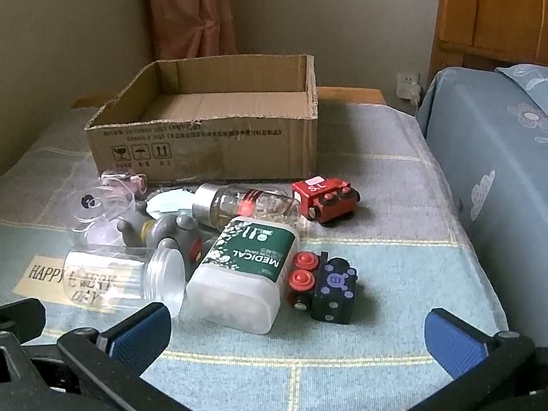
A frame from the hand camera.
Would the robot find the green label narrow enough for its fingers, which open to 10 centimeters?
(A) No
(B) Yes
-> B
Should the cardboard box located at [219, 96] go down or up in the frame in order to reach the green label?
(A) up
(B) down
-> B
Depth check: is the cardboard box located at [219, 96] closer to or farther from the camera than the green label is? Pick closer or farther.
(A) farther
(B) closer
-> A
